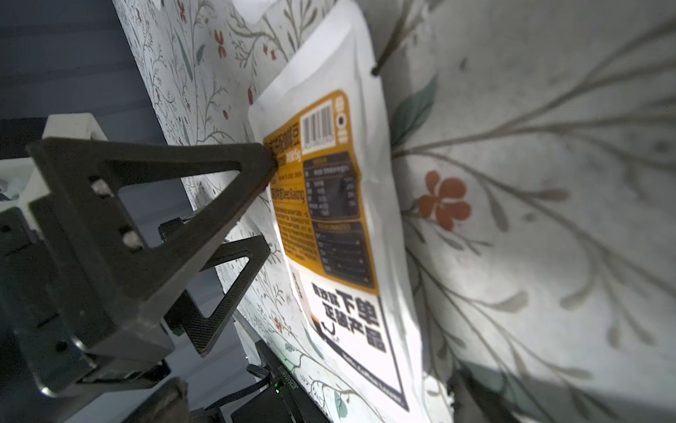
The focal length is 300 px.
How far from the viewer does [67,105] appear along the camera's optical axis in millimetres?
427

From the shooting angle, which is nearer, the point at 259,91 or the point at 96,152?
the point at 96,152

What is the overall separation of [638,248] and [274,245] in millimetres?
178

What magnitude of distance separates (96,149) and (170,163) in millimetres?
25

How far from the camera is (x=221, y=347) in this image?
56.3cm

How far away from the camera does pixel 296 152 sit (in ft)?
0.383

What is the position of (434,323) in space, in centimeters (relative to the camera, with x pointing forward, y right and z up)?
(9.8, 3.1, -3.5)

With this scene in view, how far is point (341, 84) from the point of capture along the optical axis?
88 mm

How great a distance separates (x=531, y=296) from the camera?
0.224 feet

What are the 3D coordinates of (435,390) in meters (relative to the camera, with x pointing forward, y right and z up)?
(0.108, 0.036, -0.062)

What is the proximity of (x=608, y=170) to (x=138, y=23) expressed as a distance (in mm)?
433

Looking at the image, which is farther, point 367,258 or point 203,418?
point 203,418

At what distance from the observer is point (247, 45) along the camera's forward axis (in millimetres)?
140

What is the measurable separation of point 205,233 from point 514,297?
0.097 metres

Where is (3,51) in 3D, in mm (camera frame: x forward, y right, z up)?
(391, -458, 203)

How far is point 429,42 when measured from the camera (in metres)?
0.069

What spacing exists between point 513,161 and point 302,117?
0.070m

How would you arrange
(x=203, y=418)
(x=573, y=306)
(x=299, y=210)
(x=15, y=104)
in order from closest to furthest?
(x=573, y=306) < (x=299, y=210) < (x=203, y=418) < (x=15, y=104)

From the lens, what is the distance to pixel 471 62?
0.208ft

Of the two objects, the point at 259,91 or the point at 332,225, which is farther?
the point at 259,91

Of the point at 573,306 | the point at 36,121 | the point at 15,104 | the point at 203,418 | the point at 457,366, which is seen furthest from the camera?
the point at 15,104

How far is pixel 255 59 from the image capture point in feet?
0.451

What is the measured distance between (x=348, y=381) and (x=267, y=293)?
11.9 cm
